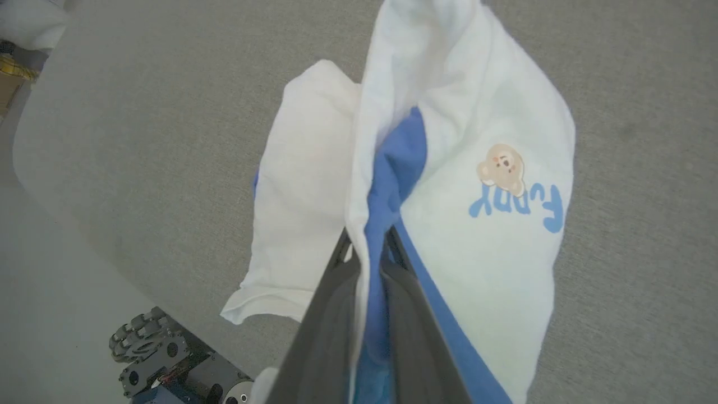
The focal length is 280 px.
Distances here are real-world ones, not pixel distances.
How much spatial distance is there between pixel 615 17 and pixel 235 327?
37.2 centimetres

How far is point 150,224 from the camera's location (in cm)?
26.1

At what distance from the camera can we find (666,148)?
162 mm

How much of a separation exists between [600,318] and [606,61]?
16.8 centimetres

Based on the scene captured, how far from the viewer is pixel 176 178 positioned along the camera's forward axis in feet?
0.851

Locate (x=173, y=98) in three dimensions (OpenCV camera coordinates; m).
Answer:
(-0.192, -0.106, 0.280)

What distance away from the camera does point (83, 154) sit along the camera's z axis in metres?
0.306

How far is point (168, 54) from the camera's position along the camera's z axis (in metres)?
0.296

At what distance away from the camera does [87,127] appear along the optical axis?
313 mm

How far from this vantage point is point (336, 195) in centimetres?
16.5

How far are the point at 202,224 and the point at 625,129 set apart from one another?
1.059 feet

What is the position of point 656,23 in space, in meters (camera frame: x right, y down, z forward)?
(0.210, -0.126, 0.181)

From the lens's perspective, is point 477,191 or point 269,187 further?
point 269,187

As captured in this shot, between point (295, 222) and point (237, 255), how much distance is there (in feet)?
0.279

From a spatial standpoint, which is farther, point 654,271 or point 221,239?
point 221,239

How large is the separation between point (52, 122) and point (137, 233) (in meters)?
0.240

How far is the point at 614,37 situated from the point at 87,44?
0.585m

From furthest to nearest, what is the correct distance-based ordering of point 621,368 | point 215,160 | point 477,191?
point 215,160 → point 621,368 → point 477,191

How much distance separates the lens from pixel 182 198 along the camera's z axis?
0.253 m

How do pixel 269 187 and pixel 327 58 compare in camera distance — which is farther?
pixel 327 58

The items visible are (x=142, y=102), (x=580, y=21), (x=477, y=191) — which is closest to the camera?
(x=477, y=191)

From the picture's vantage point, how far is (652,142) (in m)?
0.164

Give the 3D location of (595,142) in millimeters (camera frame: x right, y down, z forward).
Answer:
(150, -37, 171)
